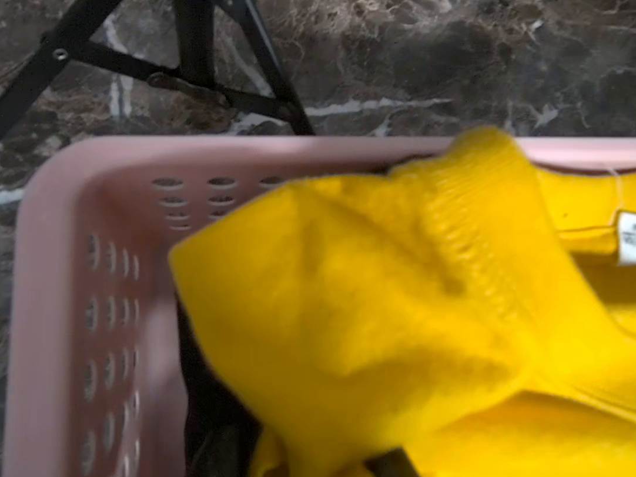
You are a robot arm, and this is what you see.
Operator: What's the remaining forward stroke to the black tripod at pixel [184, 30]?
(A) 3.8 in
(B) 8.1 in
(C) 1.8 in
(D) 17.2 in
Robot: (A) 3.8 in
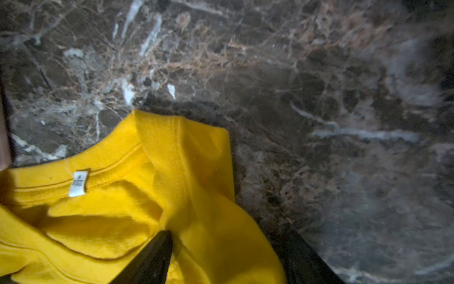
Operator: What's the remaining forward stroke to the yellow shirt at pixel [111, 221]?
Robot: 0.6 in.
